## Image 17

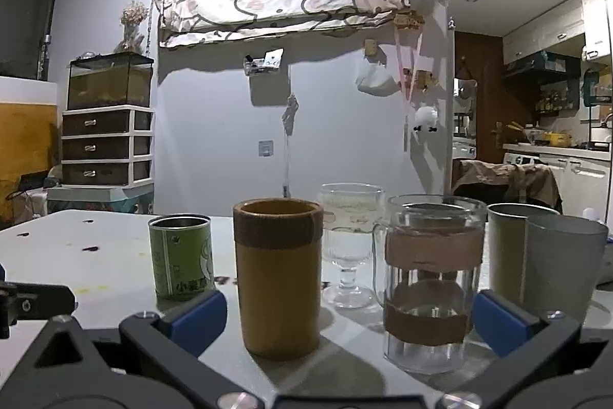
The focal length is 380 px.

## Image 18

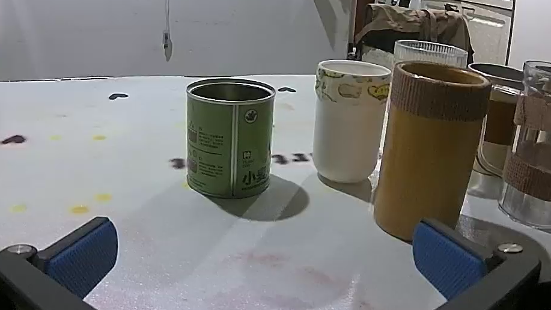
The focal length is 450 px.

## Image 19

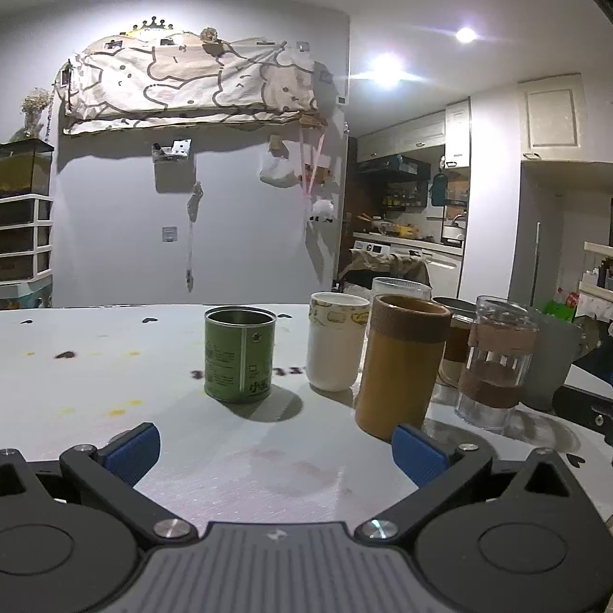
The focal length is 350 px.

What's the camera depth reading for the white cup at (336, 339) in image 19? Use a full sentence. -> Looking through the camera, the white cup at (336, 339) in image 19 is about 0.356 m away.
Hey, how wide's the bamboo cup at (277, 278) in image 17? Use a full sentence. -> The real-world width of the bamboo cup at (277, 278) in image 17 is close to 0.065 m.
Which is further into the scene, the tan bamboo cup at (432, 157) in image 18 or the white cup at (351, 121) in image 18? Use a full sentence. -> Of the tan bamboo cup at (432, 157) in image 18 and the white cup at (351, 121) in image 18, the one sitting further away is the white cup.
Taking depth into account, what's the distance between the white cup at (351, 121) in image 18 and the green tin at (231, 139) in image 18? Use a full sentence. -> Taking depth into account, the white cup at (351, 121) in image 18 and the green tin at (231, 139) in image 18 are 0.101 m apart.
